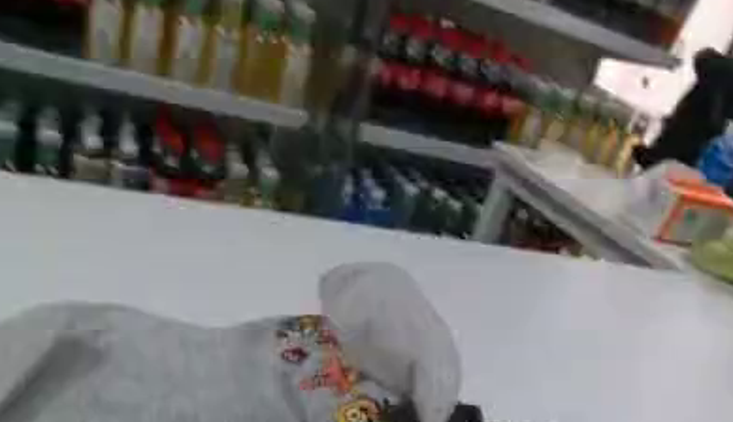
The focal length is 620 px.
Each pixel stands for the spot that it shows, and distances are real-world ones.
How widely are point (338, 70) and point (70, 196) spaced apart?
2.660 feet

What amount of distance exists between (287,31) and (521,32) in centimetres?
82.2

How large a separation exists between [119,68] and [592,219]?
0.903 m

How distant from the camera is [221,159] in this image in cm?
135.5

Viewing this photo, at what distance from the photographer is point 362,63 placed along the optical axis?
1221mm

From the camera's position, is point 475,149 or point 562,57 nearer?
point 475,149

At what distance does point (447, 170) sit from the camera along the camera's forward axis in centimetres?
173.5

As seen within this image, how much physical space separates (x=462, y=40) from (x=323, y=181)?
1.659 feet

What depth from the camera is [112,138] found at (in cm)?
131.3

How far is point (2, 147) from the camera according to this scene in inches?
46.75

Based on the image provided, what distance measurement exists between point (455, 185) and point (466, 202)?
0.289ft

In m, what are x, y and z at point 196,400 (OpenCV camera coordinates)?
(-0.086, 0.097, 0.314)

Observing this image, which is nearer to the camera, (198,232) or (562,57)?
(198,232)

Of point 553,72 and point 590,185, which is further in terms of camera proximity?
point 553,72

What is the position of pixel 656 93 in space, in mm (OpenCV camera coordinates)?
(826, -333, 1763)

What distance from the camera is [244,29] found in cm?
127.6

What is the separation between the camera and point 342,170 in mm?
1307

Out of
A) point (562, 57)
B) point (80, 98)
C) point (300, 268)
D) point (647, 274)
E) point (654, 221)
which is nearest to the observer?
point (300, 268)

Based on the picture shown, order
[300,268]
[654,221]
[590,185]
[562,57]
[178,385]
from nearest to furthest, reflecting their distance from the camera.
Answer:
1. [178,385]
2. [300,268]
3. [654,221]
4. [590,185]
5. [562,57]

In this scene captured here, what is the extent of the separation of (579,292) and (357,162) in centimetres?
104.6

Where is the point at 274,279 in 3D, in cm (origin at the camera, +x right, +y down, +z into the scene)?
(-7.0, 5.3, 47.4)

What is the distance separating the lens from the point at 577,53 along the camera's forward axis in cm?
194.0

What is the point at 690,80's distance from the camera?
1793 millimetres
